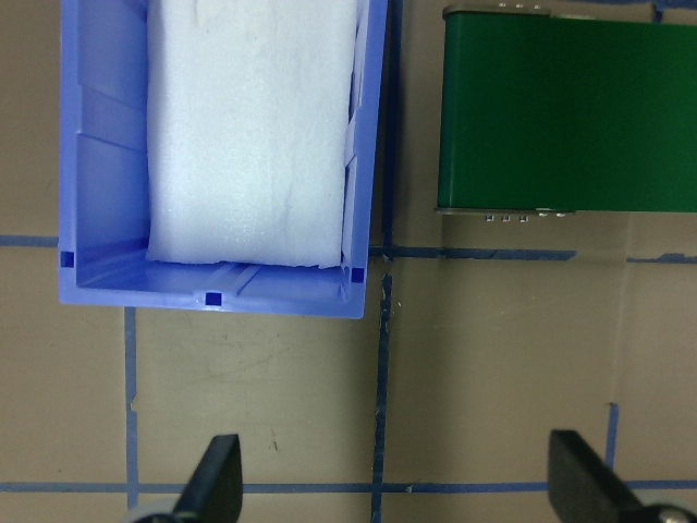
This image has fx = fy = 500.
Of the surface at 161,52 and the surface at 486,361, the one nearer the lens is the surface at 161,52.
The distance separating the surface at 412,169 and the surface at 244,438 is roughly 12in.
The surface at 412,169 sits 19in from the camera.
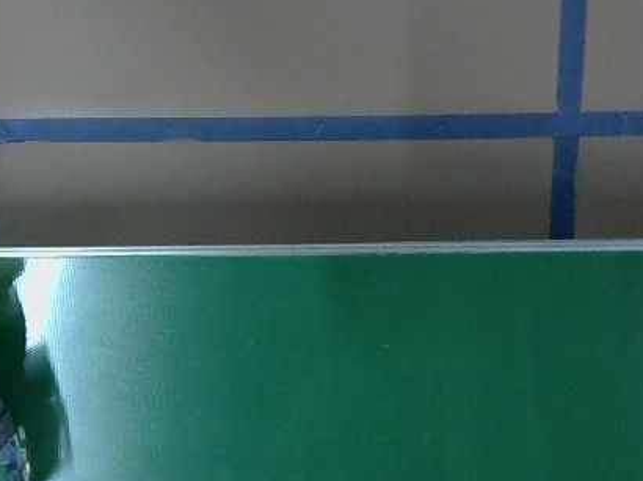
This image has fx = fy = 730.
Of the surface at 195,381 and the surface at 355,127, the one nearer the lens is the surface at 195,381.
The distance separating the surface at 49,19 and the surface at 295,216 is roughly 5in.
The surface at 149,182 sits 12in from the camera.
